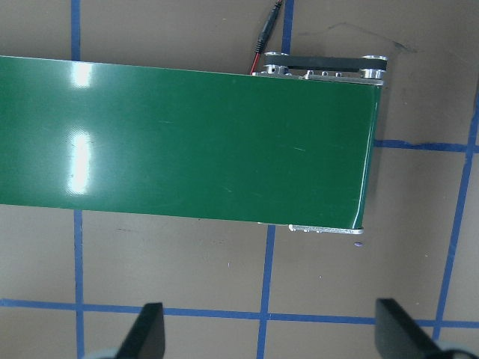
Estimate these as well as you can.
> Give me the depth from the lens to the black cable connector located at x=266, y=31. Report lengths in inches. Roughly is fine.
15 inches
